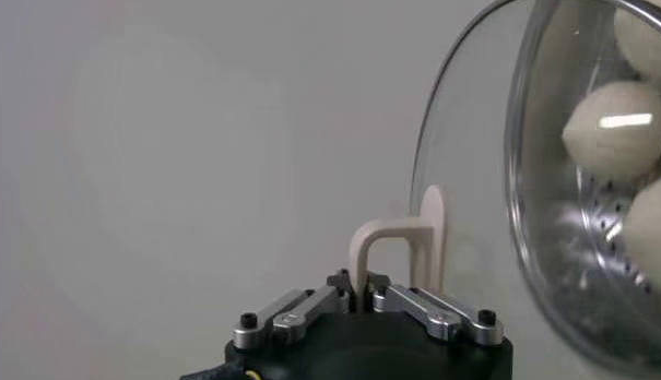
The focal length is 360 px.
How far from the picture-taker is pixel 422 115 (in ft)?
1.79

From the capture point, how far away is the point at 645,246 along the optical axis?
22.3 cm

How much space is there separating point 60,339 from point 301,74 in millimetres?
584

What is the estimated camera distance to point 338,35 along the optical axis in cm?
54.4

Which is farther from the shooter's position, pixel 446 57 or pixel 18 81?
pixel 18 81

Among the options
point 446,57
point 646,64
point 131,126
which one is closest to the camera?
point 646,64

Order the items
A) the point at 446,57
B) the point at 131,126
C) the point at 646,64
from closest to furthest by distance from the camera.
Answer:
the point at 646,64 → the point at 446,57 → the point at 131,126

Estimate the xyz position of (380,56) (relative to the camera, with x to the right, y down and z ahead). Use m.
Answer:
(0.076, -0.201, 0.539)

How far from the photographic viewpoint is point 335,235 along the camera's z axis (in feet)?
1.83

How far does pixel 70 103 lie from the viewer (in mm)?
588

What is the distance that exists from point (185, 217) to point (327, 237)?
234mm

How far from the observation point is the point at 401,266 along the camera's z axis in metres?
0.55

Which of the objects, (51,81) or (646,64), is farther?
(51,81)

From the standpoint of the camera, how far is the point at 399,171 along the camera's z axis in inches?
21.59

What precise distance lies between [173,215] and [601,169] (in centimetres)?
56.8

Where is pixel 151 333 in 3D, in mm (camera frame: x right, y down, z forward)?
(-291, 233, 582)

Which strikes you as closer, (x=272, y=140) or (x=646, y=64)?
(x=646, y=64)

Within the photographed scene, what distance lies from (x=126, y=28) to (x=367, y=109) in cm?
40.9

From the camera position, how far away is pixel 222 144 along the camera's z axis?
0.58 metres

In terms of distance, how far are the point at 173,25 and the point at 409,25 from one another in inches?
14.55

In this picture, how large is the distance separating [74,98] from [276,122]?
13.21 inches

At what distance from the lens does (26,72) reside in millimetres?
590

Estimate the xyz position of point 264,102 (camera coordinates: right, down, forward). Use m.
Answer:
(-0.102, -0.138, 0.566)
